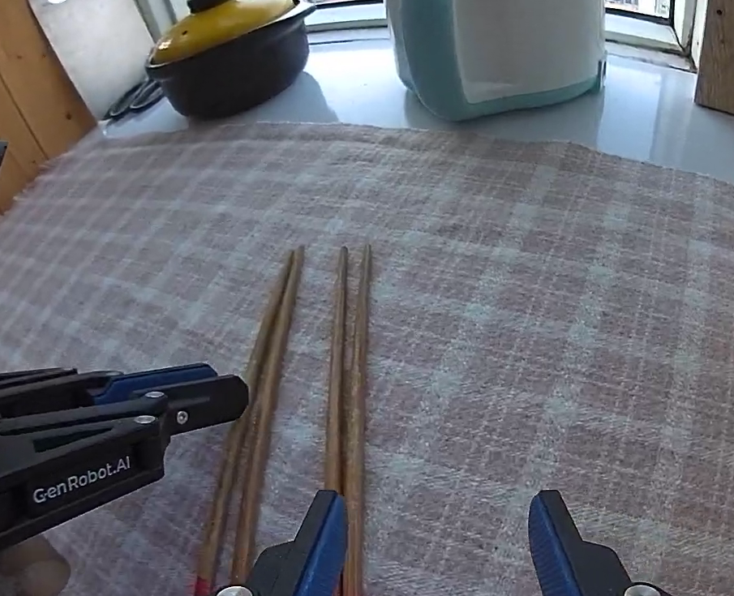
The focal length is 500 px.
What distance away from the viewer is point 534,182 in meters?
0.271

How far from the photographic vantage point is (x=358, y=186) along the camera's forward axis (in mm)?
302

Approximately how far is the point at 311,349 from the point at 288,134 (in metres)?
0.215

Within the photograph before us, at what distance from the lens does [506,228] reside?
25.0 centimetres

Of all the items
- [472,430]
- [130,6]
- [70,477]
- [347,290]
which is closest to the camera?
[70,477]

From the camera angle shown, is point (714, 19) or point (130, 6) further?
point (130, 6)

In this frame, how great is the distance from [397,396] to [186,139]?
34.5cm

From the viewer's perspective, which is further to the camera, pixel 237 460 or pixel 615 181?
pixel 615 181

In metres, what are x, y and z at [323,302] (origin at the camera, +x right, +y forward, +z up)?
(-0.021, 0.244, -0.002)

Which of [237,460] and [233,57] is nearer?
[237,460]

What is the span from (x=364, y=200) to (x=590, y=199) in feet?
0.422

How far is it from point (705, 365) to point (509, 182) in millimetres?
150

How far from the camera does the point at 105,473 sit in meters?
0.116

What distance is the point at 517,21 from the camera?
0.274 meters

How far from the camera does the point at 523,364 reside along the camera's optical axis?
0.641 ft

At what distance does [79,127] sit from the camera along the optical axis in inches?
22.04

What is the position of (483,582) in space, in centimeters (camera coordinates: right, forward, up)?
(3.7, 14.3, -9.4)

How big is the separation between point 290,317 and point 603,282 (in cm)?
15.0

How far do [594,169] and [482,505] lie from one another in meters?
0.210

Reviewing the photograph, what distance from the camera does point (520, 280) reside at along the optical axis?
8.87 inches

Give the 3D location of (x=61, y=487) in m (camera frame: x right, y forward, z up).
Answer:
(-0.079, 0.103, -0.043)

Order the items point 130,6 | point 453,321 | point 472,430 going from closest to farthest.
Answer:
point 472,430 → point 453,321 → point 130,6

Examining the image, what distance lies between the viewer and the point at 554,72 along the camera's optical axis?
0.304m
